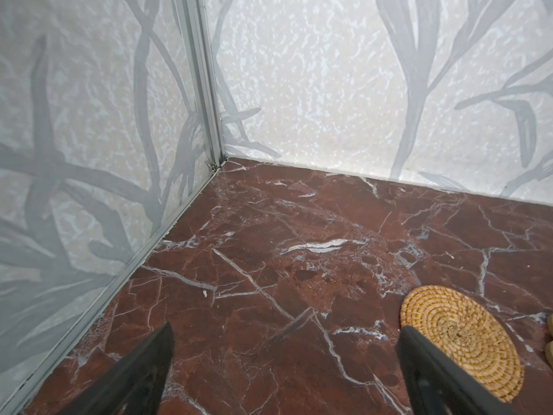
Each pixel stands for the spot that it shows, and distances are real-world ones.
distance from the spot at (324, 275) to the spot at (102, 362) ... 24.0 cm
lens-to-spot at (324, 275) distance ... 29.1 cm
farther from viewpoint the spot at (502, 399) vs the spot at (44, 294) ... The spot at (44, 294)
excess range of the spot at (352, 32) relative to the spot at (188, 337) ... 12.4 cm
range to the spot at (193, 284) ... 28.4 cm
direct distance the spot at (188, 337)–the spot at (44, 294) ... 17.1 cm
